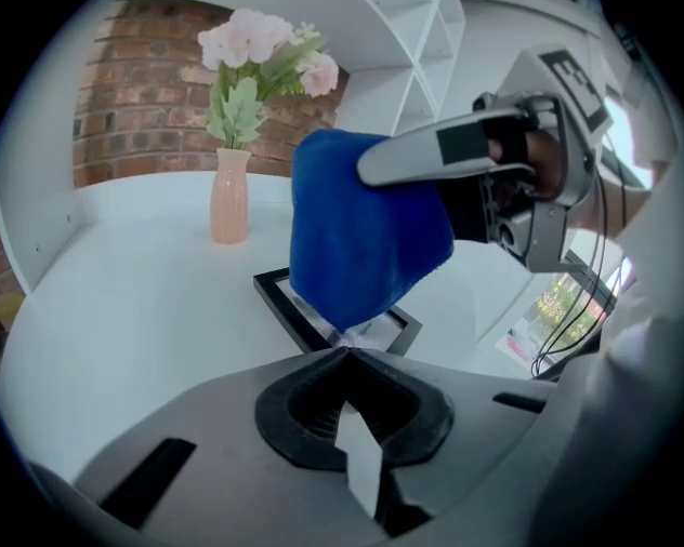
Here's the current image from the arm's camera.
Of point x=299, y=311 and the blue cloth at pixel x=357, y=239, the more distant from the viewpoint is point x=299, y=311.
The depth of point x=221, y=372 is 8.9 cm.
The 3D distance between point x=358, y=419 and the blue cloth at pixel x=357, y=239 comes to 12.6 cm.
